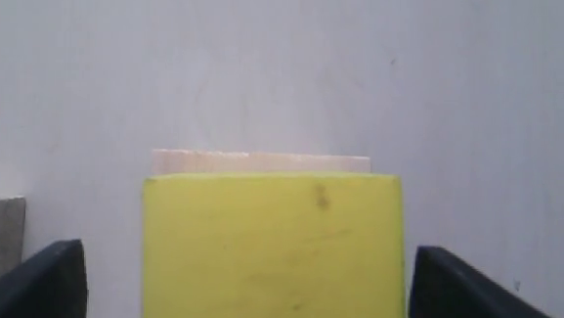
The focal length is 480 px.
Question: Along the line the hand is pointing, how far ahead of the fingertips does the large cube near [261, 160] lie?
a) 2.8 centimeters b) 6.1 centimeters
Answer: b

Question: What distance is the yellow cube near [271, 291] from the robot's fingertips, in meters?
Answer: 0.014 meters

